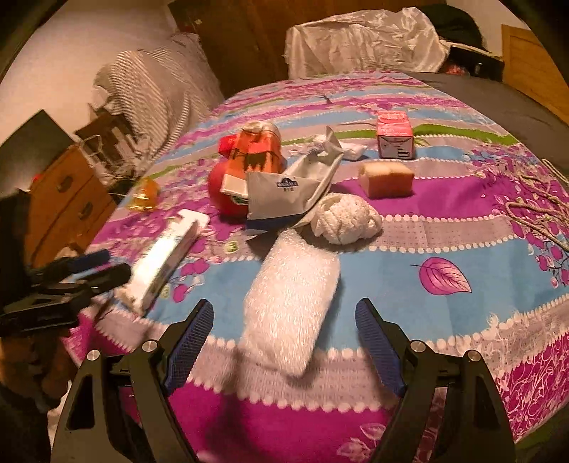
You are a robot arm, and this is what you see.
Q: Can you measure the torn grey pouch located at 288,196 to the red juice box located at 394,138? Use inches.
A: The distance separating the torn grey pouch located at 288,196 and the red juice box located at 394,138 is roughly 7.0 inches.
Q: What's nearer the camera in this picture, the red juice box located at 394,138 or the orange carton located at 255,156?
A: Comparing the red juice box located at 394,138 and the orange carton located at 255,156, the smaller distance from the camera belongs to the orange carton.
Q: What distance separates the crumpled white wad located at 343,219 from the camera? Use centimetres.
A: The crumpled white wad located at 343,219 is at a depth of 14.6 centimetres.
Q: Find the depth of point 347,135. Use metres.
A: Point 347,135 is at a depth of 0.316 metres.
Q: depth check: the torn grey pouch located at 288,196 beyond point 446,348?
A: Yes.
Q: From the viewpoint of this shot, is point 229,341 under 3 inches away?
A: No.
